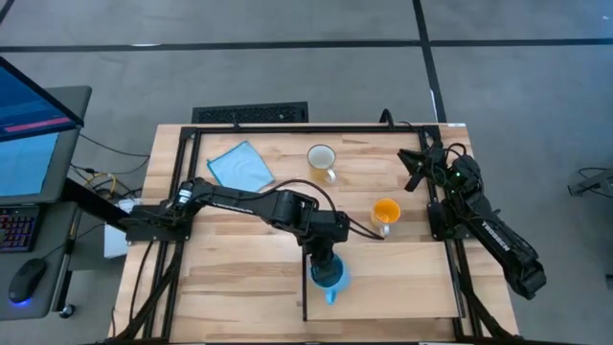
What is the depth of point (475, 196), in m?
0.849
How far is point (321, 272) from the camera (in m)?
0.665
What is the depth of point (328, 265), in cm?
66.9
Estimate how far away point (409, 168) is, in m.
0.943
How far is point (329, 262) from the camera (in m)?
0.674
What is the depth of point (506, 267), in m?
0.833
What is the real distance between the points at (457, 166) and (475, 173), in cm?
4.8
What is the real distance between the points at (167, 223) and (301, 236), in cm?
45.9
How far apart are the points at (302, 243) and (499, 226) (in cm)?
54.1
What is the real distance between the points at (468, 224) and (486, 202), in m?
0.093
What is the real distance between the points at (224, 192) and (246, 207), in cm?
6.1
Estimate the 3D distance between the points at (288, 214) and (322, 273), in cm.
16.7
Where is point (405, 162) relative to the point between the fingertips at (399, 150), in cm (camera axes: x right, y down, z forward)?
1.3, 3.7, -1.6
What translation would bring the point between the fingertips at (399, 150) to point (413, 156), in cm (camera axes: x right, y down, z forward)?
4.1, 1.8, -0.3
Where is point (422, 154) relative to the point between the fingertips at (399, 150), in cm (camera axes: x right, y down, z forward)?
6.1, 1.4, -3.1
